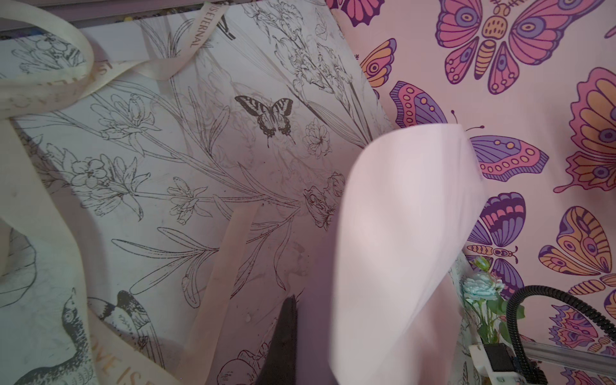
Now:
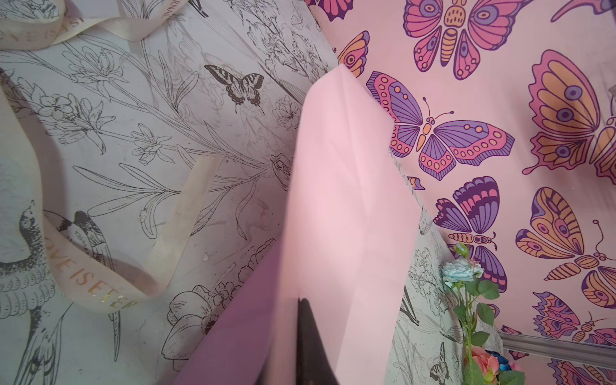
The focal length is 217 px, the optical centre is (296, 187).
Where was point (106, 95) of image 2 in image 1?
[139, 149]
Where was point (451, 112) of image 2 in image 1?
[481, 126]
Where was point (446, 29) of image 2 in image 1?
[483, 41]
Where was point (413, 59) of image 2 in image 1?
[444, 71]
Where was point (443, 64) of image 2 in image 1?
[477, 76]
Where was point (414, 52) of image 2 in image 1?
[445, 63]
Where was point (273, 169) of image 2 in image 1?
[306, 205]
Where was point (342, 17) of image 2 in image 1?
[367, 23]
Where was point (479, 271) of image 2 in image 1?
[500, 287]
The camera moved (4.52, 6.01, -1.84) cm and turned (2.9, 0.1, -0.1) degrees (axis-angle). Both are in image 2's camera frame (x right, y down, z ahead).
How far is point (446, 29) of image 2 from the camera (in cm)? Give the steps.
Match in image 1: (483, 41)
Lens distortion: small, but non-square pixels can throw off triangulation
Depth by eye ≈ 41.7 cm
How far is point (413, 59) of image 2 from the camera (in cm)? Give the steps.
Match in image 1: (444, 71)
Lens distortion: small, but non-square pixels can throw off triangulation
Depth by eye ≈ 46.5 cm
